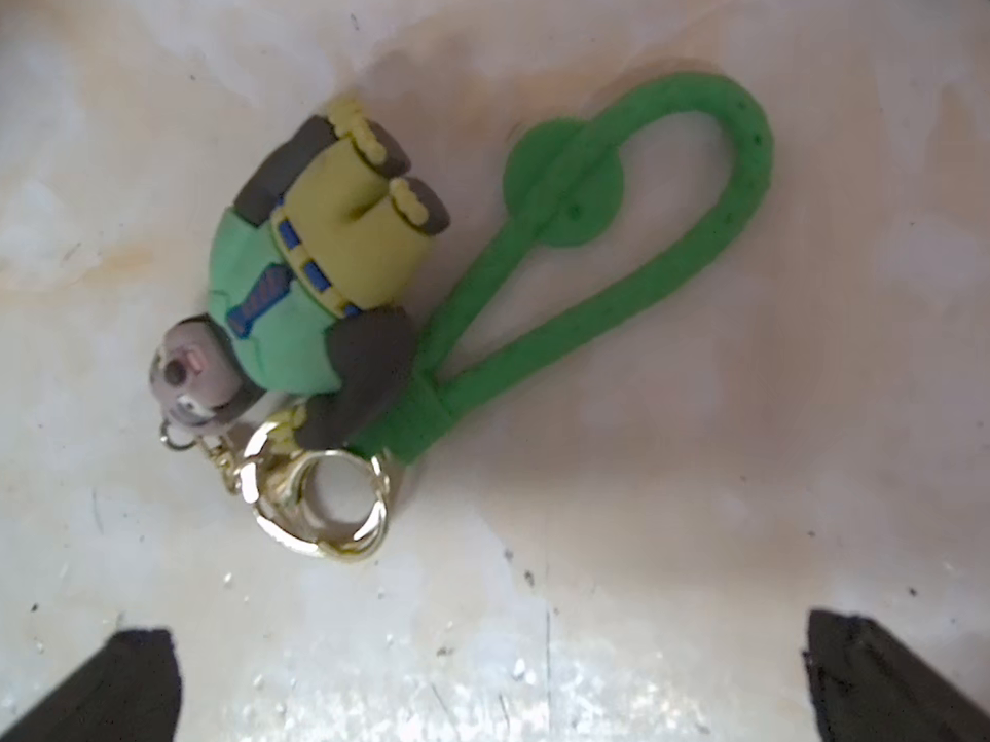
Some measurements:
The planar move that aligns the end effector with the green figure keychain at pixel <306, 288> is 0.032 meters to the left and 0.035 meters up.
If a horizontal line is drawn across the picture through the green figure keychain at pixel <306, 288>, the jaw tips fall below it.
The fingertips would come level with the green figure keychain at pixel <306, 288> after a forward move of 0.043 meters.
